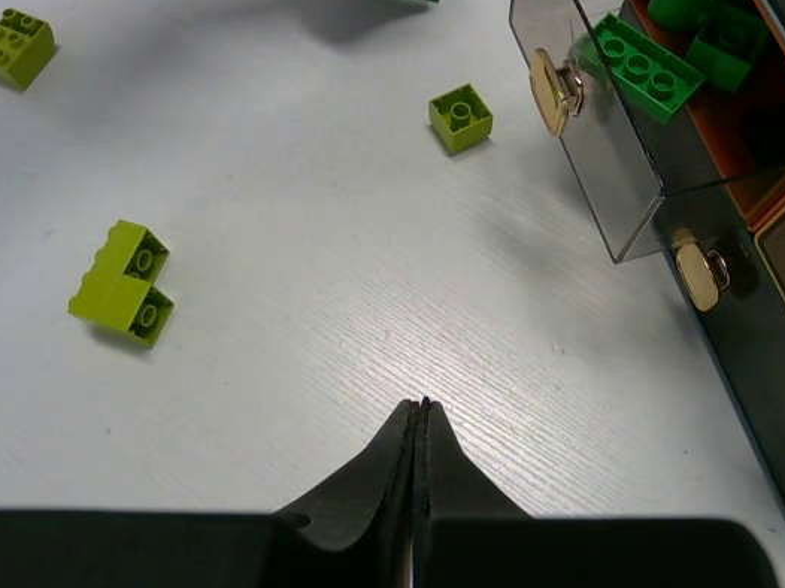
Do you know how wide the small green lego seen at (463, 121) is?
1. 60 mm
2. 37 mm
2
From this vantage point, how far off is the small green lego seen at (463, 121)?
1. 388 mm
2. 650 mm
1
